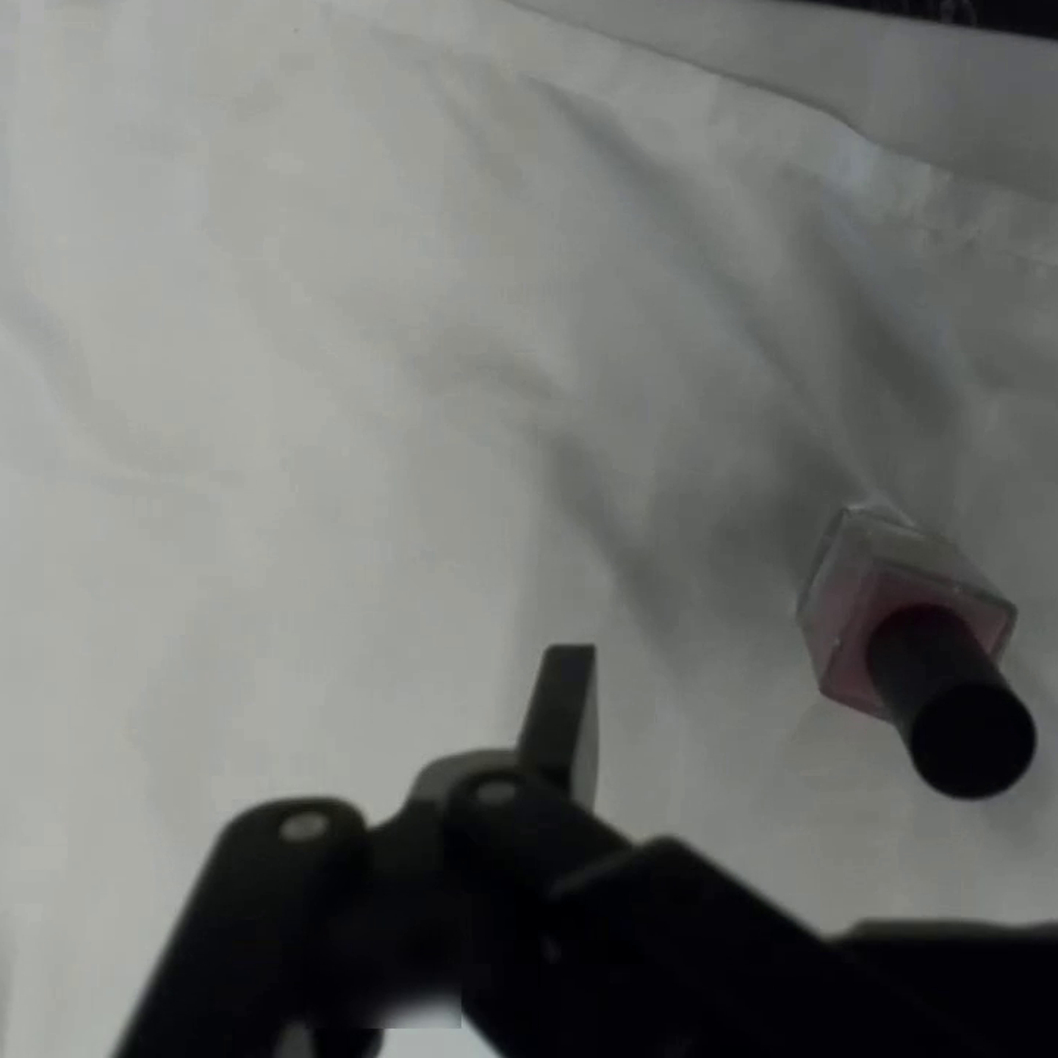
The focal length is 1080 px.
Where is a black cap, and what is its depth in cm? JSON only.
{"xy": [963, 717], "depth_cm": 14.7}
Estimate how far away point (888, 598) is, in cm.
18.1
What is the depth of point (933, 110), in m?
0.206
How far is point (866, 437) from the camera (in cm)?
21.8
